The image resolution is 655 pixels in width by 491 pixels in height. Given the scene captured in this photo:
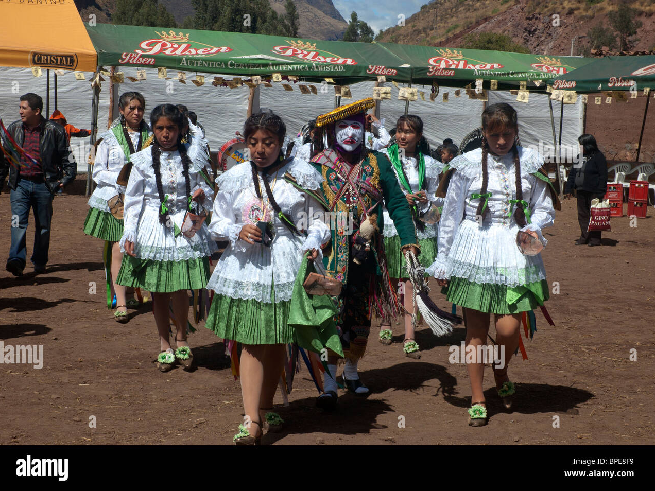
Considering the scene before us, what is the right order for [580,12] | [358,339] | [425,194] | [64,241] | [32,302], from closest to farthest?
1. [358,339]
2. [425,194]
3. [32,302]
4. [64,241]
5. [580,12]

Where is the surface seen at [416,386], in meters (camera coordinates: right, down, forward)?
(0.69, 1.09, 5.37)

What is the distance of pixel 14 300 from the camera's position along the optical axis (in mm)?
7768

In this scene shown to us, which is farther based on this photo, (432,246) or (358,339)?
(432,246)

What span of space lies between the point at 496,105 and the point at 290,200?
59.7 inches

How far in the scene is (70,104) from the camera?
64.1 ft

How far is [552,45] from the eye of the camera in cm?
5632

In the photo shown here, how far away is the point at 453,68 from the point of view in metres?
18.2

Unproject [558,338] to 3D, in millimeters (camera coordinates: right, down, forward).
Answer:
(2231, 896, 6723)

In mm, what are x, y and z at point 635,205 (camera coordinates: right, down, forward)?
(7072, -928, 16011)

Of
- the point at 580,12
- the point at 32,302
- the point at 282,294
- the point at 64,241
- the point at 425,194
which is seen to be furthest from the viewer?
the point at 580,12

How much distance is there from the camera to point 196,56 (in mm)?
15396

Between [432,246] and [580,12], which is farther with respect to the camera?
[580,12]

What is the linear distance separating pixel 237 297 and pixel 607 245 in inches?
404

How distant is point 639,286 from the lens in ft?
30.0

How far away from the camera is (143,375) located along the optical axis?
549cm

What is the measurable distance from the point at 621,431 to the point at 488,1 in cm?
7421

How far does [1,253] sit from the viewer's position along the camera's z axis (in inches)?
404

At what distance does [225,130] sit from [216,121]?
1.29ft

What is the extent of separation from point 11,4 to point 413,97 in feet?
23.6

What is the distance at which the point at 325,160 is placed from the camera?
4734 millimetres

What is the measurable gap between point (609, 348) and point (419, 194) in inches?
87.7

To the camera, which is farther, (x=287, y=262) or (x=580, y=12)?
(x=580, y=12)
